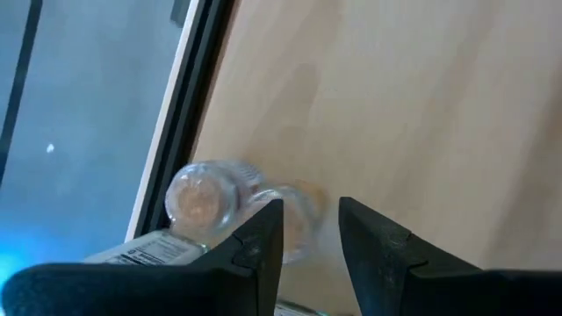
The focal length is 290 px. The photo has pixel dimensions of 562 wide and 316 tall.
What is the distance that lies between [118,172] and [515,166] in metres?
1.39

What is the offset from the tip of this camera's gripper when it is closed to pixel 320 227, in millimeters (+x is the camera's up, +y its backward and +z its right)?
(-25, -75, 15)

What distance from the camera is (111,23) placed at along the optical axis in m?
1.25

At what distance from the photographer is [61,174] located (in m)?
1.33

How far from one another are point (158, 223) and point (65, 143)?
143.6 cm

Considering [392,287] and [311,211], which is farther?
[311,211]

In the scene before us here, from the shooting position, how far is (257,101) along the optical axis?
0.635ft

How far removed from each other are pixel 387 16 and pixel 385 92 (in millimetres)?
47

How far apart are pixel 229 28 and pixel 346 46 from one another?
0.273 ft

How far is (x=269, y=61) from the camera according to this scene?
0.627 ft

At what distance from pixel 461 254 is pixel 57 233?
1695 millimetres

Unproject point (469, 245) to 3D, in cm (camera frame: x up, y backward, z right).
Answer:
(-5.0, -16.5, 10.9)

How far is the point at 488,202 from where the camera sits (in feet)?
0.53

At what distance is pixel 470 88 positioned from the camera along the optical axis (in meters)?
0.16

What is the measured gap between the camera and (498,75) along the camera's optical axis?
16.0 centimetres

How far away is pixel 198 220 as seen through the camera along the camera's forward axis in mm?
140

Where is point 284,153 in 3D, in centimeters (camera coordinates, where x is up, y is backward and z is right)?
(0.5, -19.0, 0.1)

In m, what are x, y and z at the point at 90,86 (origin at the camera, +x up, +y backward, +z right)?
(0.338, -1.283, -0.879)

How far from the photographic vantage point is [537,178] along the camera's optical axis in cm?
15.7

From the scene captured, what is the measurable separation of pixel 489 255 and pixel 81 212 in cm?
156.8

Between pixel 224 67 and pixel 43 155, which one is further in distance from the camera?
pixel 43 155

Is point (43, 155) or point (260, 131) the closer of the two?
point (260, 131)

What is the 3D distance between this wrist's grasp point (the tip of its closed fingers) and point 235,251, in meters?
0.05

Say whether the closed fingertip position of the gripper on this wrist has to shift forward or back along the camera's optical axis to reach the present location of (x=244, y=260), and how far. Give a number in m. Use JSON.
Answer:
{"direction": "back", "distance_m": 0.050}

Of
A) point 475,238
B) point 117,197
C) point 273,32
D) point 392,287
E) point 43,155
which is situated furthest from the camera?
point 43,155

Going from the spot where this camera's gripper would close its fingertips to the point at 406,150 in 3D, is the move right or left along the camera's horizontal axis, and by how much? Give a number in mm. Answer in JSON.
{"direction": "right", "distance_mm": 65}

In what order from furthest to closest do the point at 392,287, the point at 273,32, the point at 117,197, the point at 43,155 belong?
1. the point at 43,155
2. the point at 117,197
3. the point at 273,32
4. the point at 392,287
